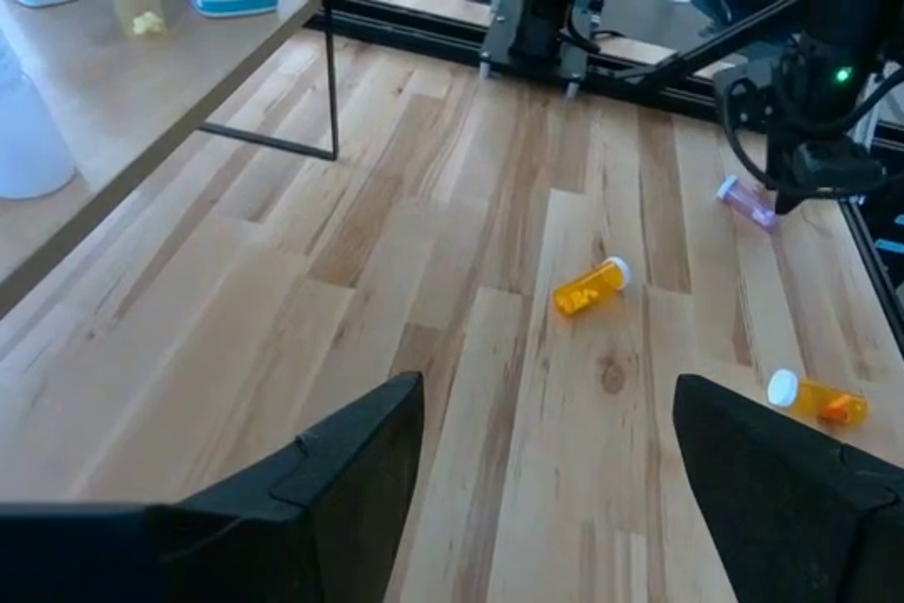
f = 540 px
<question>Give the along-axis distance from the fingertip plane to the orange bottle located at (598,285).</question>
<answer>313 mm</answer>
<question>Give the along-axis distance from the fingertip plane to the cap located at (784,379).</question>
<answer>253 mm</answer>
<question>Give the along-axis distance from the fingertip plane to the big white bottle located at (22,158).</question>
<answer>117 mm</answer>
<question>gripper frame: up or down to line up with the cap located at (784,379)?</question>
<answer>down</answer>
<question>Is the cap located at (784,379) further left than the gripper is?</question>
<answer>no</answer>
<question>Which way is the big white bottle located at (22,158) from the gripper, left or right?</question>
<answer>left</answer>
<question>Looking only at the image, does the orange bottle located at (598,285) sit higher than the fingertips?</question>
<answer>yes</answer>
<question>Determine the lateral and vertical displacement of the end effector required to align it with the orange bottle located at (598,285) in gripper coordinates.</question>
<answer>58 mm to the right and 76 mm down</answer>
